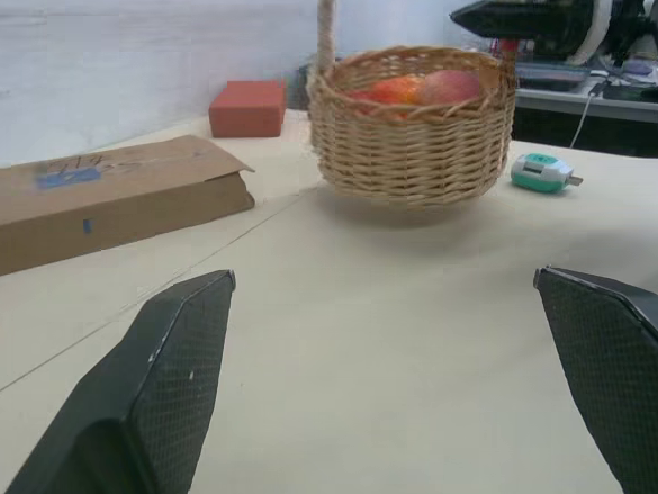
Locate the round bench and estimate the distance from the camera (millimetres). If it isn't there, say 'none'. none
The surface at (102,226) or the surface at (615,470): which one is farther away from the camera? The surface at (102,226).
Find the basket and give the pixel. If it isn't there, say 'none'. (414,149)
